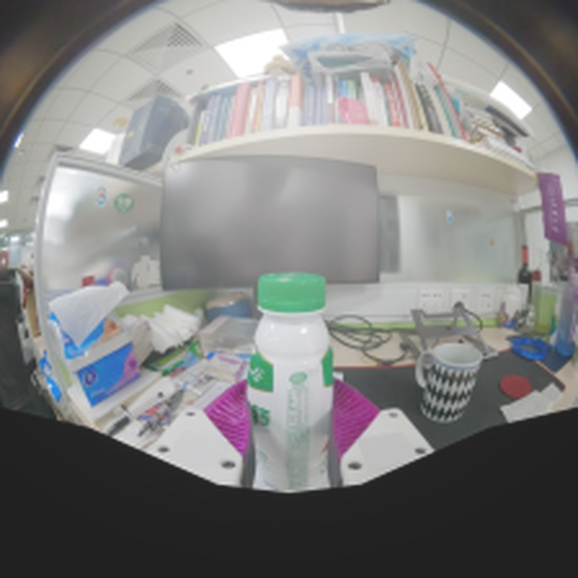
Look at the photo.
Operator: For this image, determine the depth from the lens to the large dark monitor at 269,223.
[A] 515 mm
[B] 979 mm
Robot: [A]
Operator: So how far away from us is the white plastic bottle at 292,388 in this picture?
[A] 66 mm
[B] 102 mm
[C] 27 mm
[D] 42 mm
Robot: [B]
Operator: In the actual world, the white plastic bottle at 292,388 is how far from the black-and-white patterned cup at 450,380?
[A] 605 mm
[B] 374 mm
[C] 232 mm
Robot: [C]
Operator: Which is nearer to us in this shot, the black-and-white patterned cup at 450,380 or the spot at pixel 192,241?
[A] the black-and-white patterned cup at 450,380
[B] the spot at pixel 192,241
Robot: [A]
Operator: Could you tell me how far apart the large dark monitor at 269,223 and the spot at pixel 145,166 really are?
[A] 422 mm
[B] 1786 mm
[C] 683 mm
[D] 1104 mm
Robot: [A]
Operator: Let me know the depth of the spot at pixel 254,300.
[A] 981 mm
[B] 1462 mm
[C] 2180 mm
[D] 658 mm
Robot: [D]
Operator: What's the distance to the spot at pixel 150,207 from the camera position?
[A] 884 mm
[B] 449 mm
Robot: [B]
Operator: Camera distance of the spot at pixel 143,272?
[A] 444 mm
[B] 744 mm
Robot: [A]
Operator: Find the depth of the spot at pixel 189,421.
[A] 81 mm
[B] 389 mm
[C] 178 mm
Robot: [A]
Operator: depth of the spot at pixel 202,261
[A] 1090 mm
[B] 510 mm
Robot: [B]
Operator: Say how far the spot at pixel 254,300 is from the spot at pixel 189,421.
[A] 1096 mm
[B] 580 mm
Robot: [B]
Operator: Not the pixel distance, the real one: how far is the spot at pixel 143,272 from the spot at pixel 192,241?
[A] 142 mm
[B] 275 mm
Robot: [A]
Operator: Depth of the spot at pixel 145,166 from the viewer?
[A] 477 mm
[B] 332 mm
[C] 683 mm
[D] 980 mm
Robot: [A]
